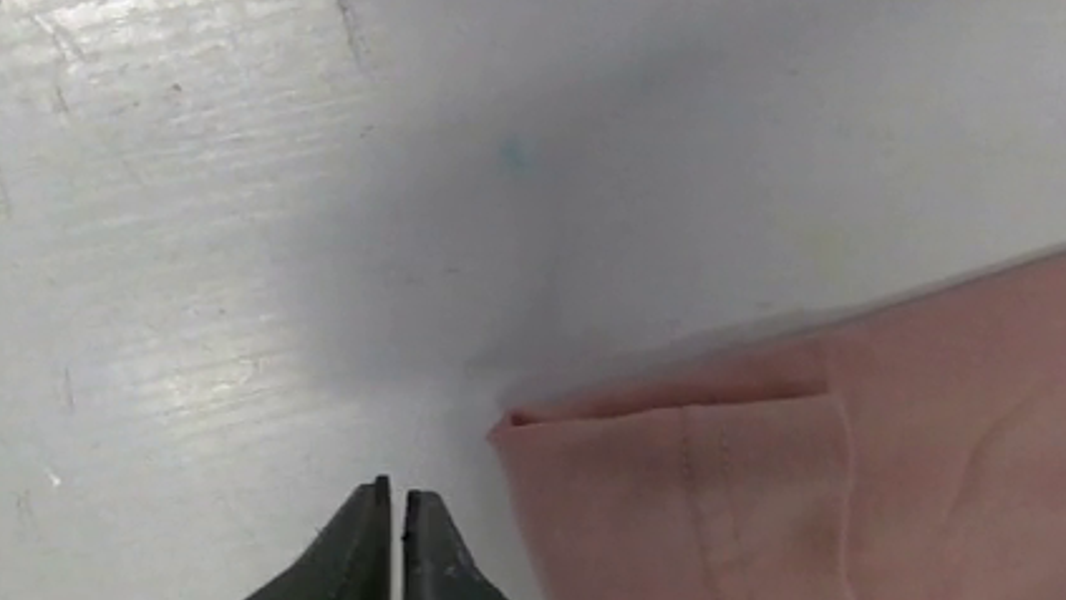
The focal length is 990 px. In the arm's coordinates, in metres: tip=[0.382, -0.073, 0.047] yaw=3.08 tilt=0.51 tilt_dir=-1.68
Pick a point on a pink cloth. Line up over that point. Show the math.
Pink cloth: at (963, 497)
Going straight down, the gripper lands at: (402, 414)
Error right in the picture: about 0.110 m
Error up in the picture: about -0.017 m
Picture right, in the arm's axes = (cos(yaw), sin(yaw)) = (cos(3.08), sin(3.08)) = (-0.998, 0.062)
Picture up, in the arm's axes = (-sin(yaw), cos(yaw)) = (-0.062, -0.998)
Move = error right * picture right + error up * picture up = 0.110 * (-0.998, 0.062) + (-0.017) * (-0.062, -0.998) = (-0.109, 0.024) m
Target = tip + move = (0.382, -0.073) + (-0.109, 0.024) = (0.273, -0.049) m
Length of the move = sqrt((-0.109)^2 + 0.024^2) = 0.112 m
Lined up before moving (within 0.02 m)? 0.112 >= 0.02, so no
